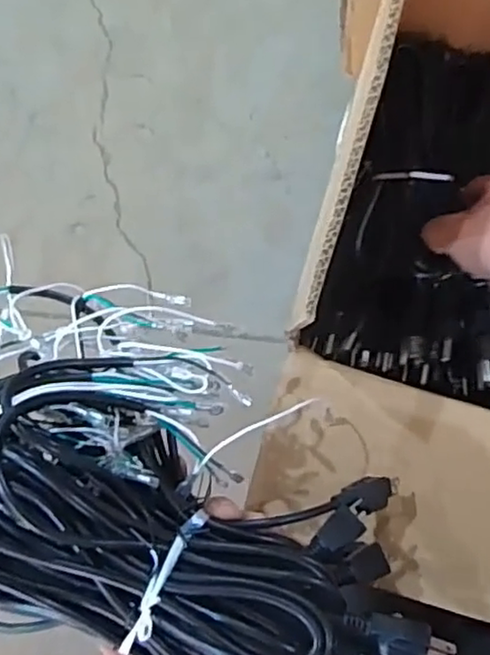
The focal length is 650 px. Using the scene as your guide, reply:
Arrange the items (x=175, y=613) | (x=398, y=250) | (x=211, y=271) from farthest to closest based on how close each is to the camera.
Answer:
1. (x=211, y=271)
2. (x=398, y=250)
3. (x=175, y=613)

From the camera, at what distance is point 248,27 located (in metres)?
1.571

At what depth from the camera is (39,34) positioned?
157.9 cm

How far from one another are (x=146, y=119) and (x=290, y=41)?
0.381m

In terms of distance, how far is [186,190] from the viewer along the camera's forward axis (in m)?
1.533

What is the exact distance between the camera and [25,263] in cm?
156.5

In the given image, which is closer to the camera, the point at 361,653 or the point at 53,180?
the point at 361,653

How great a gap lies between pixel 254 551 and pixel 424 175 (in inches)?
15.84

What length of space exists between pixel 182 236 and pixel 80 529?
1.194 metres

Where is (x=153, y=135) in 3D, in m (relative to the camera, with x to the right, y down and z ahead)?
(-0.214, -0.445, 1.550)

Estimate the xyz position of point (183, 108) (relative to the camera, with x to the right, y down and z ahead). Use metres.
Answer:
(-0.145, -0.512, 1.565)

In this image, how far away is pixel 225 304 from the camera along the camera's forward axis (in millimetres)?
1512

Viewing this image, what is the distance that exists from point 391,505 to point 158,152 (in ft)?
3.970

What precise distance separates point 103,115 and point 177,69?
0.206 metres

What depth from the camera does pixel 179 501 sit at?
1.426 feet

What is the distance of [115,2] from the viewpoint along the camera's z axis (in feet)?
5.183

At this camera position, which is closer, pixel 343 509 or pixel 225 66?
pixel 343 509

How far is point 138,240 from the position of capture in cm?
151.9

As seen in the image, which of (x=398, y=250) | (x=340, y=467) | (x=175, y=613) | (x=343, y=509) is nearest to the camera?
(x=175, y=613)

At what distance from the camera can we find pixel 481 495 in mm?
518

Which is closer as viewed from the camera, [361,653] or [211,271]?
[361,653]

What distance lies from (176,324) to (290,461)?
0.155 metres

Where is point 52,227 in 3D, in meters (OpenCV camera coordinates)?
(-0.458, -0.235, 1.561)
